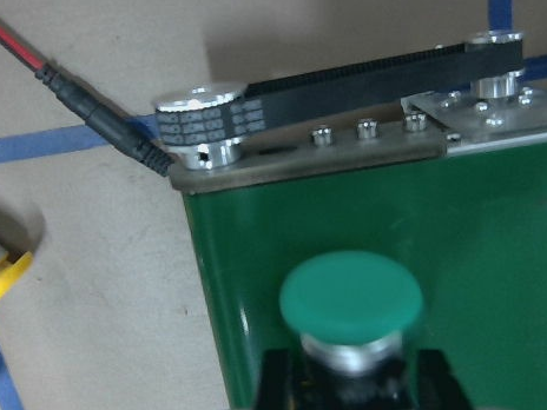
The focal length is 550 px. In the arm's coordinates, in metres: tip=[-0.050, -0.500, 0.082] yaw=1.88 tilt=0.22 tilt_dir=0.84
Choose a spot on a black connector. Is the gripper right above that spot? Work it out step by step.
Black connector: pixel (100, 119)
Where the gripper would land: (352, 382)
Offset right in the picture: about -0.084 m
Offset up in the picture: about 0.067 m
Picture right, in the arm's axes = (cos(yaw), sin(yaw)) = (cos(1.88), sin(1.88)) = (-0.304, 0.953)
Picture up, in the arm's axes = (-sin(yaw), cos(yaw)) = (-0.953, -0.304)
Move = offset right * picture right + offset up * picture up = -0.084 * (-0.304, 0.953) + 0.067 * (-0.953, -0.304) = (-0.038, -0.100) m
New position = tip + move = (-0.050, -0.500) + (-0.038, -0.100) = (-0.088, -0.600) m
Distance to move = sqrt((-0.038)^2 + (-0.100)^2) = 0.107 m
Lined up (within 0.02 m)? 0.107 >= 0.02, so no
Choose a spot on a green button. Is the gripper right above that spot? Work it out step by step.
Green button: pixel (344, 297)
Where the gripper would land: (352, 382)
Offset right in the picture: about -0.002 m
Offset up in the picture: about 0.027 m
Picture right, in the arm's axes = (cos(yaw), sin(yaw)) = (cos(1.88), sin(1.88)) = (-0.304, 0.953)
Picture up, in the arm's axes = (-sin(yaw), cos(yaw)) = (-0.953, -0.304)
Move = offset right * picture right + offset up * picture up = -0.002 * (-0.304, 0.953) + 0.027 * (-0.953, -0.304) = (-0.025, -0.010) m
New position = tip + move = (-0.050, -0.500) + (-0.025, -0.010) = (-0.075, -0.510) m
Distance to move = sqrt((-0.025)^2 + (-0.010)^2) = 0.027 m
Lined up (within 0.02 m)? 0.027 >= 0.02, so no
